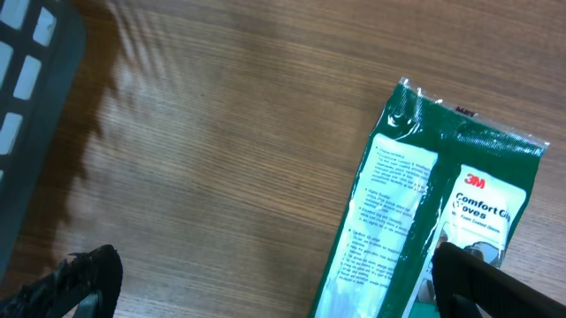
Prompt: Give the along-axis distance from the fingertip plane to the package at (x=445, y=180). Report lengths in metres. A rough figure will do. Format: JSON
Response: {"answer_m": 0.12}

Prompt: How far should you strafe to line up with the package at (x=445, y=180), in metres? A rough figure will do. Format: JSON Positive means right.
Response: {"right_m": 0.13}

